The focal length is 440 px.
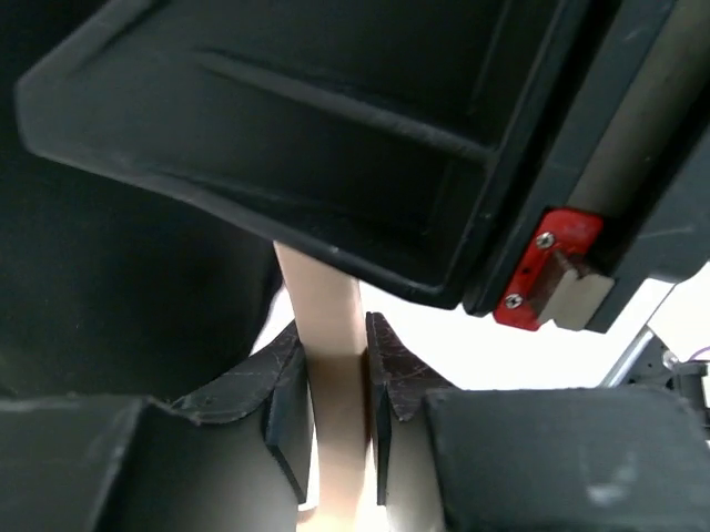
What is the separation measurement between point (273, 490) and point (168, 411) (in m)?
0.039

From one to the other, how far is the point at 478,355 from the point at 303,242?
1.674 feet

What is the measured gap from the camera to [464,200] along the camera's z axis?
0.212 feet

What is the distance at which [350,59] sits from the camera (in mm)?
65

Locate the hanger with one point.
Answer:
(333,321)

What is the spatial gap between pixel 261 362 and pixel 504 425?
0.236ft

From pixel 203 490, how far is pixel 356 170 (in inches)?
1.99

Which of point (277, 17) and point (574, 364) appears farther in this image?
point (574, 364)

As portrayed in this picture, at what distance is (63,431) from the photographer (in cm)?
3.2

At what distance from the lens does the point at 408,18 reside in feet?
0.200

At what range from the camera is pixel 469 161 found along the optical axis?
2.46 inches

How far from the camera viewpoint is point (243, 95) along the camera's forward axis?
66mm

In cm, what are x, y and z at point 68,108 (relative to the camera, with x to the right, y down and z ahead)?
(-4.7, -2.7, 7.0)

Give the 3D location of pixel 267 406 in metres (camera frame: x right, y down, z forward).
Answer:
(-0.015, 0.022, 0.071)

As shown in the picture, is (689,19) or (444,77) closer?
(689,19)

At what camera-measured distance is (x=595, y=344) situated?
1.974 feet

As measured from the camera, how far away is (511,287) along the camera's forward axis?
62 millimetres
